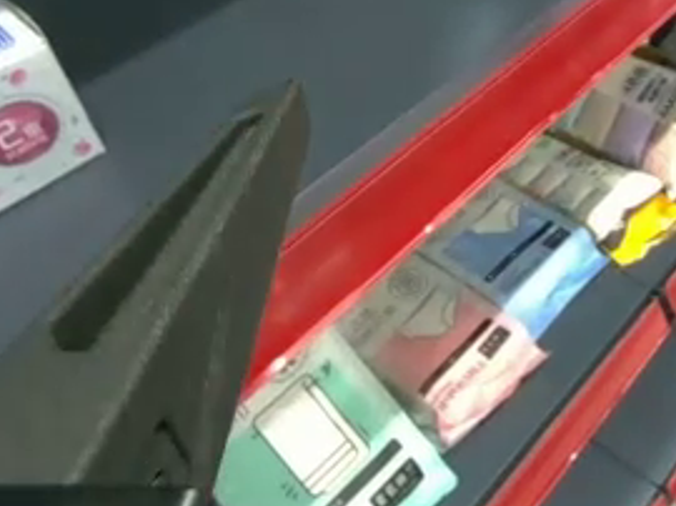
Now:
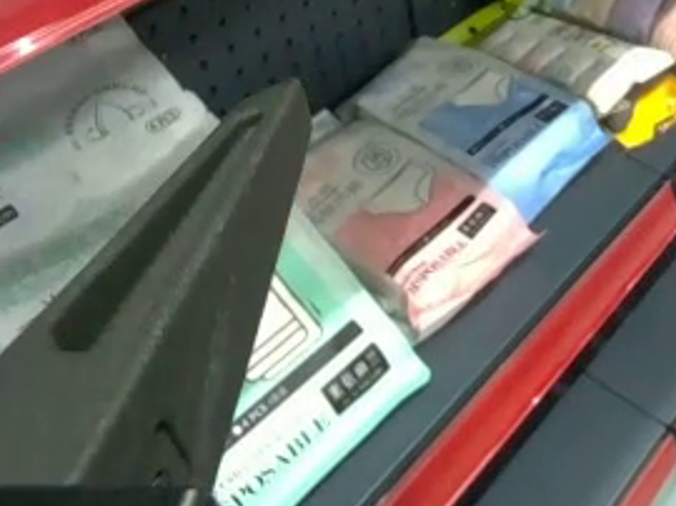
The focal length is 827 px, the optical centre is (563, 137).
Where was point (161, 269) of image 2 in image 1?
on the gripper
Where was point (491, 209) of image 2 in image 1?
[506, 331]
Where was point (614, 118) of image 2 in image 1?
[611, 238]
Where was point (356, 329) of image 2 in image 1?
[397, 446]
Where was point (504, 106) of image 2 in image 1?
[516, 233]
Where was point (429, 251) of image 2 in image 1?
[454, 372]
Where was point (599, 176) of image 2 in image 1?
[597, 295]
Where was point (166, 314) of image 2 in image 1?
on the gripper
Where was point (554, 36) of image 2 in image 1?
[559, 161]
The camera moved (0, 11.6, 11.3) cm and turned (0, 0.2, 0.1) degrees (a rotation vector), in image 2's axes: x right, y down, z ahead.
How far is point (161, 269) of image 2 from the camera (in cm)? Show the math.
In image 1: it moves with the camera, so can't triangulate
Depth ≈ 9.4 cm
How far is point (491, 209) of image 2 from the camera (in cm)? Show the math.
In image 1: (506, 331)
Lens distortion: small
Corrected for the turn = (506, 331) rotated by (0, -0.2, -0.1) degrees = (503, 331)
Parallax in y = 331 − 209 = 122 px
Pixels from centre = 331 − 137 = 194 px
Depth = (focal length × move down − pixels from centre × move ahead) / parallax = (827 × 11.6 − 194 × 11.3) / 122 = (9593.2 − 2192.2) / 122 = 7401 / 122 = 60.7 cm
